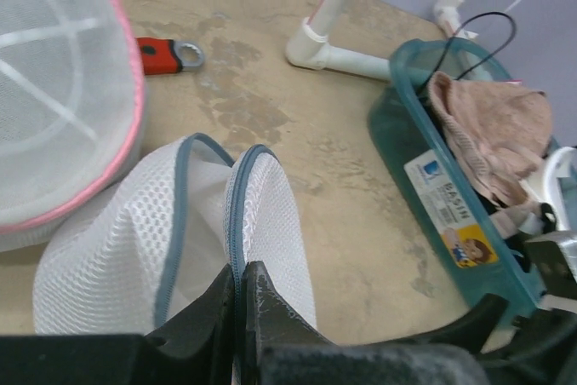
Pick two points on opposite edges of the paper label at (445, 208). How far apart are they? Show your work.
Actual size: about 12.3 cm
Edges: (416, 158), (479, 264)
Size in the image = sqrt((479 - 416)^2 + (264 - 158)^2) = 123 px
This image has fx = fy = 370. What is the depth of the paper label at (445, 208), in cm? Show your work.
Distance = focal length * actual size / size in the image = 370 * 12.3 / 123 = 37.0 cm
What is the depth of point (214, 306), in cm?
10.0
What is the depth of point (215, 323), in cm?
8.8
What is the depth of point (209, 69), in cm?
36.6
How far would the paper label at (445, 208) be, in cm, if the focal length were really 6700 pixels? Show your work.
Distance = focal length * actual size / size in the image = 6700 * 12.3 / 123 = 670.0 cm
